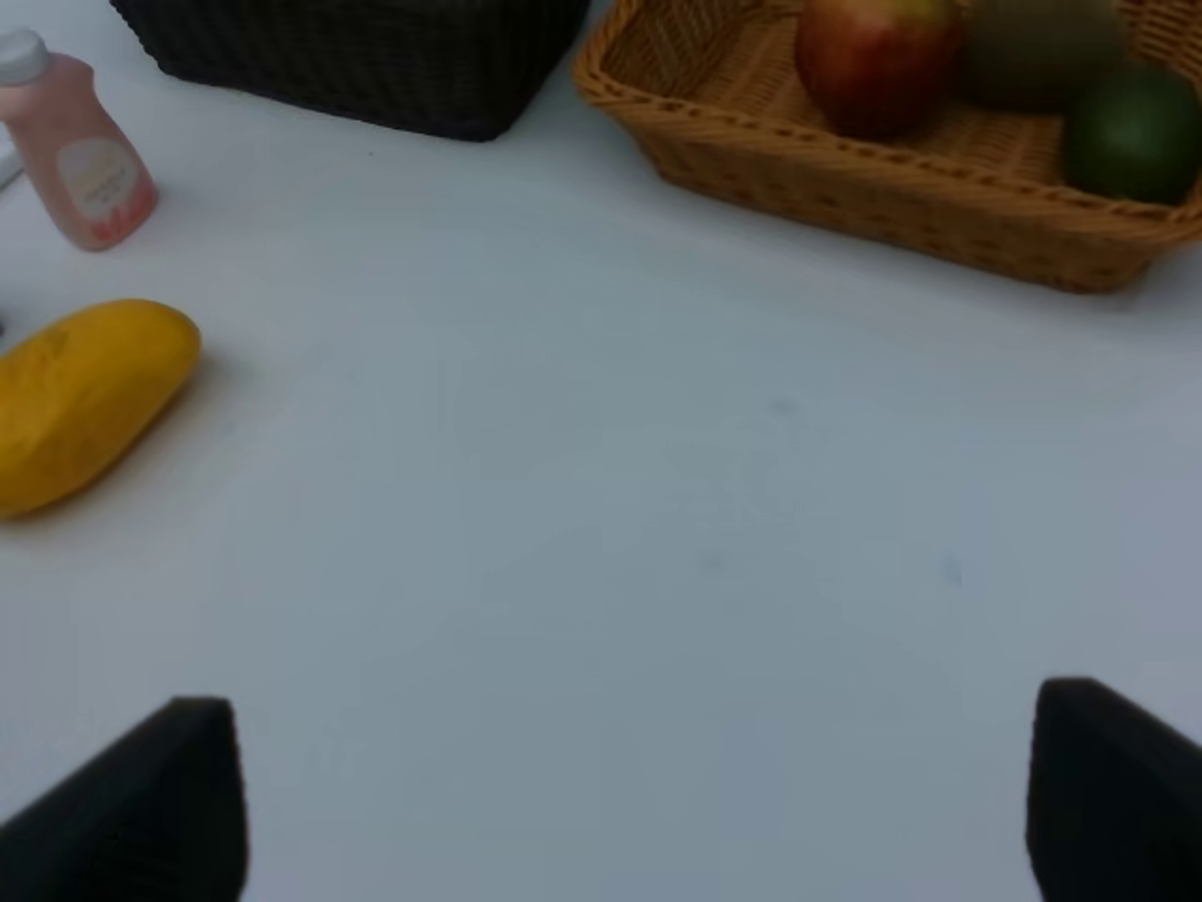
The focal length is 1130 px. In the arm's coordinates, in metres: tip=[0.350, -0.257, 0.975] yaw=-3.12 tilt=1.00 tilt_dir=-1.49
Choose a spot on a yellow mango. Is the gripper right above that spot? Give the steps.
Yellow mango: pixel (85, 401)
Where the gripper would land: below the picture
Gap right in the picture ≈ -0.229 m
Gap up in the picture ≈ 0.234 m
Picture right, in the arm's axes = (cos(yaw), sin(yaw)) = (cos(-3.12), sin(-3.12)) = (-1.000, -0.022)
Picture up, in the arm's axes = (-sin(yaw), cos(yaw)) = (0.022, -1.000)
Move = gap right · picture right + gap up · picture up = -0.229 · (-1.000, -0.022) + 0.234 · (0.022, -1.000) = (0.234, -0.229) m
Target = tip + move = (0.350, -0.257) + (0.234, -0.229) = (0.584, -0.486) m
Distance to move = √(0.234² + (-0.229)²) = 0.327 m
Lined up (within 0.02 m)? 0.327 ≥ 0.02, so no
